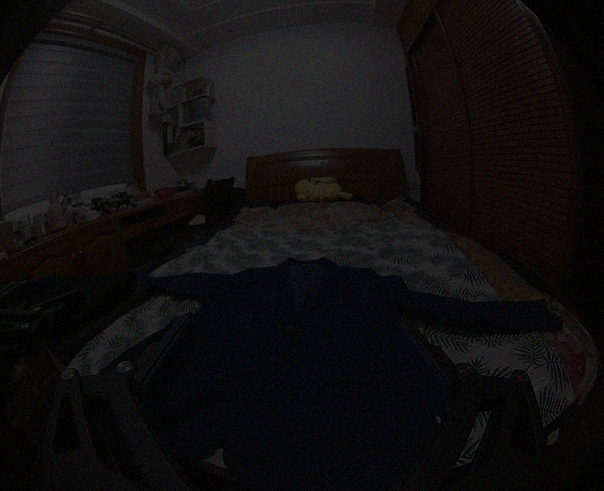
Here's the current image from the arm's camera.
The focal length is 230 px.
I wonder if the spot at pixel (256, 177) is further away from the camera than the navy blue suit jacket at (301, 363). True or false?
true
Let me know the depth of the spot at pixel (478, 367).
27.0 centimetres
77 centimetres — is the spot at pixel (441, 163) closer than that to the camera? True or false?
false
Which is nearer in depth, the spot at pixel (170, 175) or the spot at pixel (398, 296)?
the spot at pixel (398, 296)
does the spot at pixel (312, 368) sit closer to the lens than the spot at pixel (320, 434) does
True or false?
false
